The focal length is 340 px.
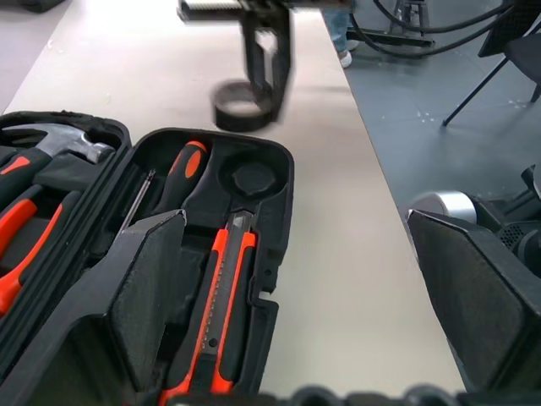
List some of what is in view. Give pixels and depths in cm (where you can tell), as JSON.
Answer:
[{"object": "tape roll", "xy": [243, 103]}, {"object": "orange-black utility knife", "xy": [224, 288], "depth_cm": 21.4}]

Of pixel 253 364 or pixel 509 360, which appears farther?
pixel 253 364

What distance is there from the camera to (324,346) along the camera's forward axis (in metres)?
0.216

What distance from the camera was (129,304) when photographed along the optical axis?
0.213 feet

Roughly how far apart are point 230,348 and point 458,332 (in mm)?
146

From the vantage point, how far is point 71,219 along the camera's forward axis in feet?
0.776

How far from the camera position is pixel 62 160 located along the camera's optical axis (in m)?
0.277

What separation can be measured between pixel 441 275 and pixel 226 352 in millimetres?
145

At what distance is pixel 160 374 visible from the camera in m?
0.191

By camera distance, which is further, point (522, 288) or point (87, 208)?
point (87, 208)

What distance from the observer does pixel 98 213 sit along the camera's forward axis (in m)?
0.241

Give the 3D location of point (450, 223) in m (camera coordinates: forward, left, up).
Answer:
(0.083, -0.045, -0.005)

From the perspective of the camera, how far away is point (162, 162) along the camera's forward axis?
0.287m

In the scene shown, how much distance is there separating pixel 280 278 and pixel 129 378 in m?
0.181

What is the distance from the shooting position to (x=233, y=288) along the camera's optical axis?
214mm

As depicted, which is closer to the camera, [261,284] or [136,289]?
[136,289]

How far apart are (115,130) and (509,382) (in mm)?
314

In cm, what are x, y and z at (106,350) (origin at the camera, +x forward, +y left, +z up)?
(6.2, 3.0, -2.7)
